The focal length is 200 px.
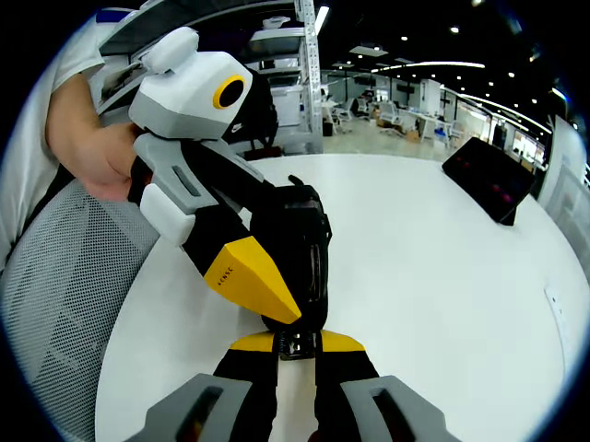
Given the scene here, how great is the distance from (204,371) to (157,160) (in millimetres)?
147

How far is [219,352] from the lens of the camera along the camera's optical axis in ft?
0.401

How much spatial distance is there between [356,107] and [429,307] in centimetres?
561.7

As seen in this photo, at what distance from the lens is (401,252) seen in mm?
187

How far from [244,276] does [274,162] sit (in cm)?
38.7

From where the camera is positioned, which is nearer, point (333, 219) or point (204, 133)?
point (204, 133)

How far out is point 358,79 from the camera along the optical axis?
155.27 inches

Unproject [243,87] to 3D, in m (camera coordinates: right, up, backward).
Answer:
(-0.037, 0.100, -0.102)

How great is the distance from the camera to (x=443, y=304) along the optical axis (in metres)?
0.133

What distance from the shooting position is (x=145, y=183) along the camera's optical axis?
84 millimetres

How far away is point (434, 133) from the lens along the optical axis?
3253mm

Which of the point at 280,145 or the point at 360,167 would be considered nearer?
the point at 360,167

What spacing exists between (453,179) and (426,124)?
4.446m

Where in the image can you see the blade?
[297,349]

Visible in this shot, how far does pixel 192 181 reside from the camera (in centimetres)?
9.6

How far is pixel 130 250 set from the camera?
0.200m

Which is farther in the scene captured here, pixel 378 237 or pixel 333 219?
pixel 333 219

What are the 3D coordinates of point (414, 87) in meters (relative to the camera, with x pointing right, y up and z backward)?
(3.236, 4.111, -3.541)
